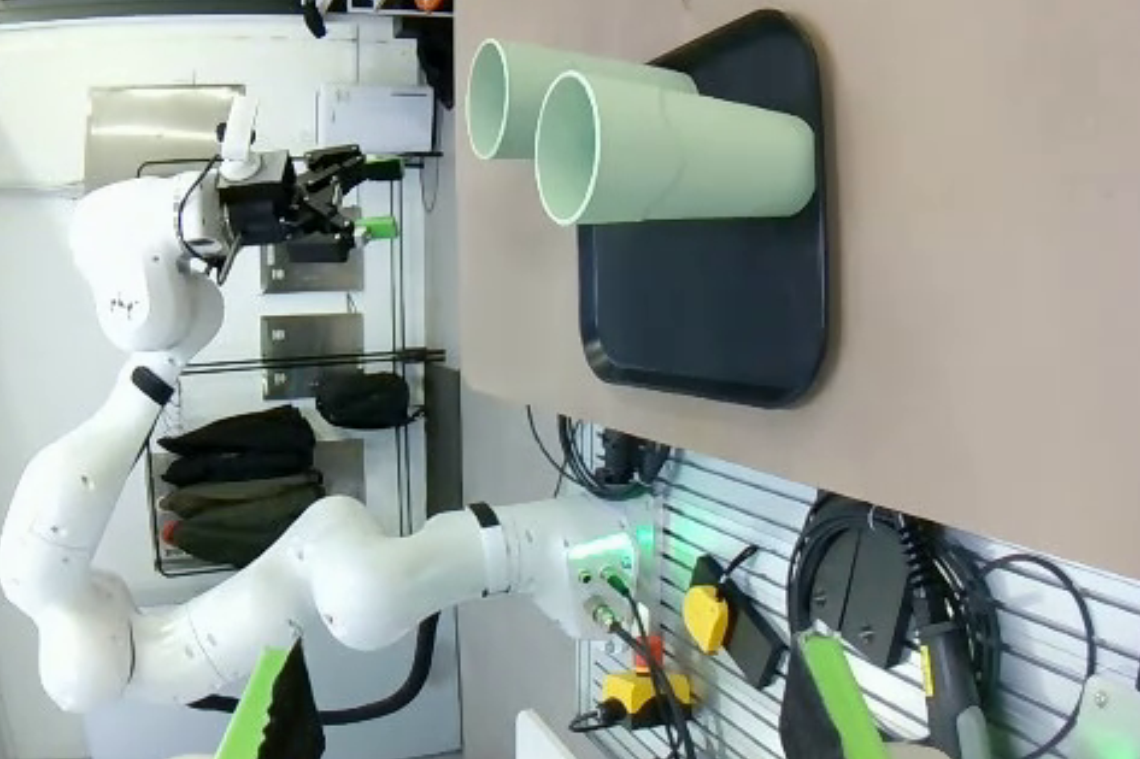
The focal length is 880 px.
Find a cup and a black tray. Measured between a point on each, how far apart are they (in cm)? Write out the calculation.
Cup: at (630, 153), depth: about 44.4 cm
Black tray: at (695, 307), depth: about 65.5 cm
Offset in the image plane: about 9.1 cm
Depth offset = 65.5 - 44.4 = 21.1 cm
Distance = sqrt(offset in the image plane^2 + depth offset^2) = sqrt(9.1^2 + 21.1^2) = 23.0 cm
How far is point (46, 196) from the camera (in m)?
3.801
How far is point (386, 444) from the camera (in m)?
4.447
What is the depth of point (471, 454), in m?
4.191
